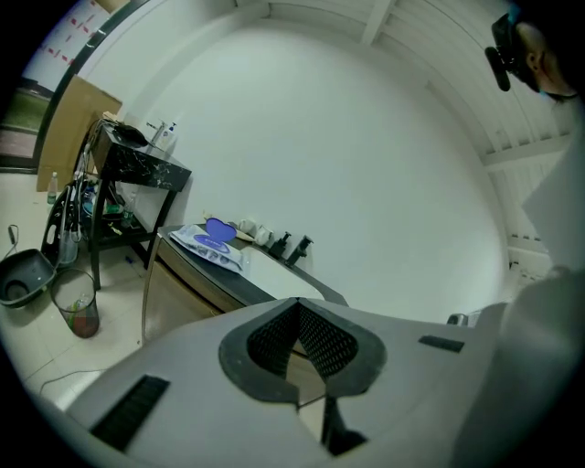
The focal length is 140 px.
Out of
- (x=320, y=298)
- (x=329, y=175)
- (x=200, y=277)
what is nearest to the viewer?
(x=200, y=277)

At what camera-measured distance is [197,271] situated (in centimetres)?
28.4

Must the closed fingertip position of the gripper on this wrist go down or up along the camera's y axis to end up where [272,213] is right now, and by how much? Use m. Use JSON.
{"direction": "up", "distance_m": 0.153}

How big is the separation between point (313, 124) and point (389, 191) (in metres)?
0.58

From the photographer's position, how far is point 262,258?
0.62 m

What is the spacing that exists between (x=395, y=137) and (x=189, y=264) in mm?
1172

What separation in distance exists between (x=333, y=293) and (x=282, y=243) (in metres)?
0.40

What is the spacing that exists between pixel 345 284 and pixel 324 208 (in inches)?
18.07

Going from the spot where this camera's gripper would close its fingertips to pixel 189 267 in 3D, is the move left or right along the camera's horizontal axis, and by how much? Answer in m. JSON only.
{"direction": "left", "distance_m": 0.260}

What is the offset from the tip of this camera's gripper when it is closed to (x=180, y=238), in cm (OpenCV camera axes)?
(-29.3, -3.8, 18.0)

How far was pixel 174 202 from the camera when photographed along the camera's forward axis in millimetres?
723

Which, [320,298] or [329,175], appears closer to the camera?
[320,298]

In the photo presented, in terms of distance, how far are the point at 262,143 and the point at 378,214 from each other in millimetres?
766

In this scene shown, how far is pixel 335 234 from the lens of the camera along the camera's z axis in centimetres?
72.6

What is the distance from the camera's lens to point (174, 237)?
0.932 feet

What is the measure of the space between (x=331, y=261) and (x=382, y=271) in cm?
34.1

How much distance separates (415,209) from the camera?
0.70 metres

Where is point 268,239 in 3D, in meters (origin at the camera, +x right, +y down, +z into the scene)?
(-0.130, 0.035, 0.692)

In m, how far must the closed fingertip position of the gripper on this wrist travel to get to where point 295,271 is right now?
0.61

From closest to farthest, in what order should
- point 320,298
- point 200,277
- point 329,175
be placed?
point 200,277 < point 320,298 < point 329,175

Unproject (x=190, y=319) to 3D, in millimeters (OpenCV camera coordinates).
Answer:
(-292, 248, 298)

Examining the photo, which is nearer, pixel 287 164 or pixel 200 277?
pixel 200 277

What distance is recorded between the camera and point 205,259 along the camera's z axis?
319mm

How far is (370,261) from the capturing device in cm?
73.8

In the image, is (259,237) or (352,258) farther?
(352,258)

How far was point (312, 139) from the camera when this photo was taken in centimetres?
67.7

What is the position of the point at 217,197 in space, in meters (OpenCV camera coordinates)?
(-0.440, -0.196, 0.719)
